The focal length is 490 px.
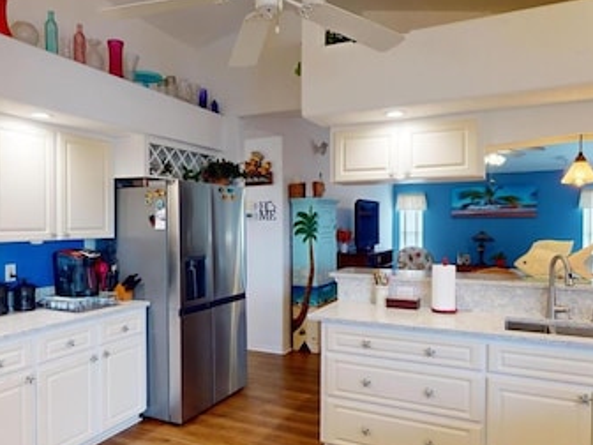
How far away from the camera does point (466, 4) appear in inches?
156

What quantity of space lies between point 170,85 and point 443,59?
2.24 meters

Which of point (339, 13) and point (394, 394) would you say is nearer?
point (339, 13)

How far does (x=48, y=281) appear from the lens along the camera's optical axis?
3.32m

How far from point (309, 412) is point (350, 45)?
8.76 feet

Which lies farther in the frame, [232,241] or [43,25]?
[232,241]

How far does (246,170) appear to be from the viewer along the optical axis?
17.9 ft

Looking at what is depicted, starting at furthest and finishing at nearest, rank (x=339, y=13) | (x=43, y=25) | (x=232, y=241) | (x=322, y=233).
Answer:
(x=322, y=233) > (x=232, y=241) > (x=43, y=25) > (x=339, y=13)

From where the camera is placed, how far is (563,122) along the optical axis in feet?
10.7

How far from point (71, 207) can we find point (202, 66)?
2448 millimetres

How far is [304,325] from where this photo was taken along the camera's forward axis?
5.69 metres

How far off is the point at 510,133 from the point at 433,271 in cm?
98

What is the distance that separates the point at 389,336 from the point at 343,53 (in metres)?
1.79

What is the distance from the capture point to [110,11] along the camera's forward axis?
1.96m

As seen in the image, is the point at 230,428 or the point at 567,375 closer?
the point at 567,375

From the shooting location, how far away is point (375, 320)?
3.02m

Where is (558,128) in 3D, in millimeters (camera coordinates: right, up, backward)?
(1527, 563, -3266)

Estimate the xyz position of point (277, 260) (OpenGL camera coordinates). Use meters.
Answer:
(-0.24, -0.42, -5.42)

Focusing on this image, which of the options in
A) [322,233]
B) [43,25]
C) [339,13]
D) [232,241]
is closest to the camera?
[339,13]

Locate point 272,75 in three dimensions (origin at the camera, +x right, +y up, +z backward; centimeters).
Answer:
(-27, 145, -491)

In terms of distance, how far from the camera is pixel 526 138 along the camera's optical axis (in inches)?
131

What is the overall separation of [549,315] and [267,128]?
3.60 m

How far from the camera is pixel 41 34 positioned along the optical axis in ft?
10.6
